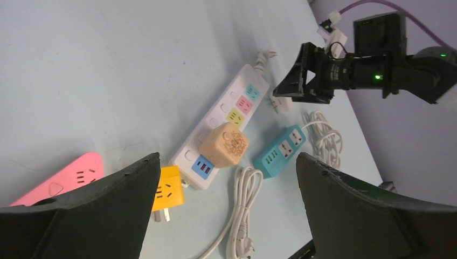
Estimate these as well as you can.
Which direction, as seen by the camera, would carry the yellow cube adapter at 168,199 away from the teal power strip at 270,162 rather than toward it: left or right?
Left

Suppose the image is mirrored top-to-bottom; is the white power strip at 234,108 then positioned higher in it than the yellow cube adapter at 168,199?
No

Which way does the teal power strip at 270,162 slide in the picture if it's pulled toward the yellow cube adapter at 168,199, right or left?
Left

